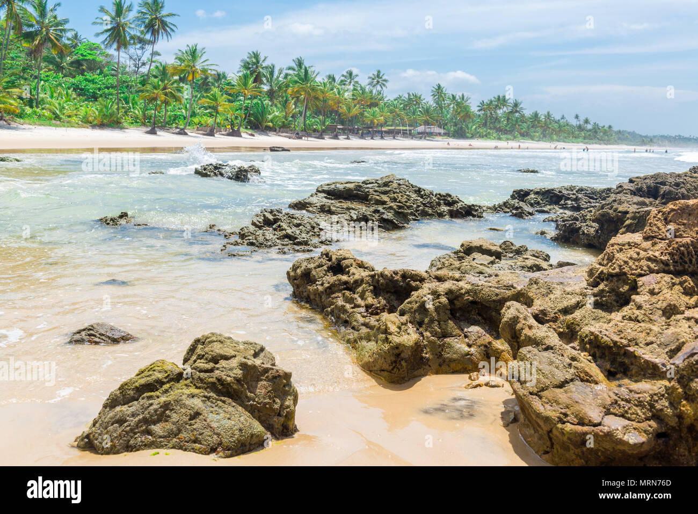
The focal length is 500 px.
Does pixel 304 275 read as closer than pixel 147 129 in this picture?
Yes

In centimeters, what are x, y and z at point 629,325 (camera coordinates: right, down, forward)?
(217, 53, 384)

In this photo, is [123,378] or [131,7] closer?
[123,378]

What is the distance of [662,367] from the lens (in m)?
3.24

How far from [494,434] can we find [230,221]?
11.6 metres

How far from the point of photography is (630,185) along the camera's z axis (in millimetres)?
16609

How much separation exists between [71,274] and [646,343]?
8266 mm

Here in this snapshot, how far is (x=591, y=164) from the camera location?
57094 millimetres

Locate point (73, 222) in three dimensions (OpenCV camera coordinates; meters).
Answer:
(-7.13, -0.90, 12.81)

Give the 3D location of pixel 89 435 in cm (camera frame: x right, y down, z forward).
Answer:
(-172, 118, 329)

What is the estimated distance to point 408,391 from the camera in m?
4.71

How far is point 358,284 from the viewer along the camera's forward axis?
257 inches

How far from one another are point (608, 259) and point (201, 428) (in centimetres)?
404

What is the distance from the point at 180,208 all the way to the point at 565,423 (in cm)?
1414

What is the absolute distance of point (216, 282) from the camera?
8250 mm

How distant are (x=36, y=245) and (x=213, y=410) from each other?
8970 mm

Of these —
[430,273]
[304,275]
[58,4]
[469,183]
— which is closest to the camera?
[430,273]

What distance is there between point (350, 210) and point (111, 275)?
7789 mm

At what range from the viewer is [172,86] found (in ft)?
165

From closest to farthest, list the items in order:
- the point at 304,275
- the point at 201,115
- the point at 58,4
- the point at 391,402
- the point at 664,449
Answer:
1. the point at 664,449
2. the point at 391,402
3. the point at 304,275
4. the point at 58,4
5. the point at 201,115

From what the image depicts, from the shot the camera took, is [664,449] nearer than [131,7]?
Yes

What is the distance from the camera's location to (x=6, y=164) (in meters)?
21.8

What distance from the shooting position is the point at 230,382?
357 centimetres
